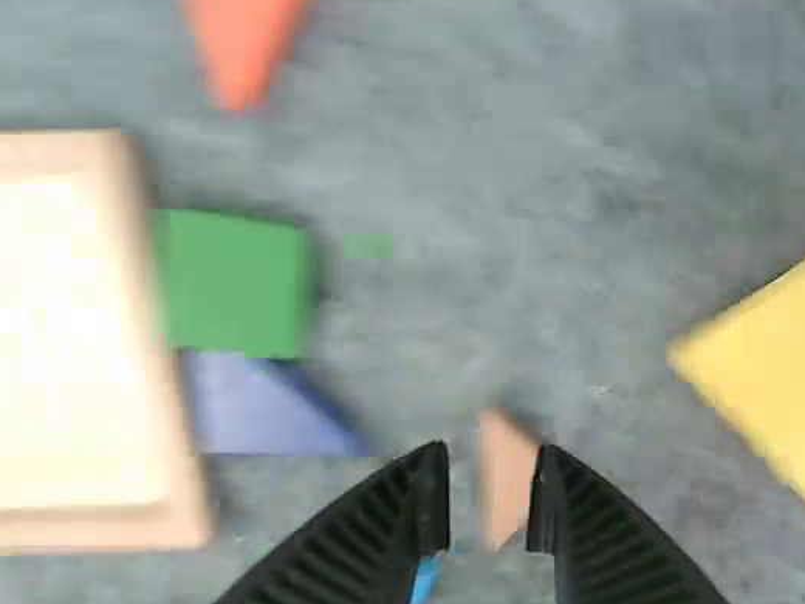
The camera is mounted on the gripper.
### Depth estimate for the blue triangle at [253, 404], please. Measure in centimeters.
I'd say 20.6 cm.

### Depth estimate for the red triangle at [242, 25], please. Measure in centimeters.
The red triangle at [242, 25] sits about 17.2 cm away.

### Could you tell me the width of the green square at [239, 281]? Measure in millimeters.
Somewhere near 39 mm.

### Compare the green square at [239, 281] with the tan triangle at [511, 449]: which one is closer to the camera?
It's the green square.

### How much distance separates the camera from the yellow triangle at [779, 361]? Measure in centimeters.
The yellow triangle at [779, 361] sits about 20.4 cm away.

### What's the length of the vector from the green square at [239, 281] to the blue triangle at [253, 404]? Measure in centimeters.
Roughly 4.1 cm in a straight line.

